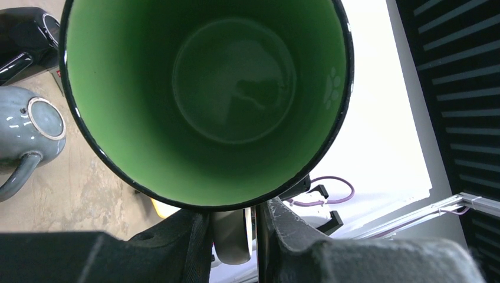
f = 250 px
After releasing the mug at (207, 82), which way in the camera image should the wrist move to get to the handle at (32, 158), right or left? Left.
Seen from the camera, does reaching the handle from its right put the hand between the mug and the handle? Yes.
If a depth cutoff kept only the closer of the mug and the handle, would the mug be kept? Yes.
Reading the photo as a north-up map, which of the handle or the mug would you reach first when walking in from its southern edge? The handle.
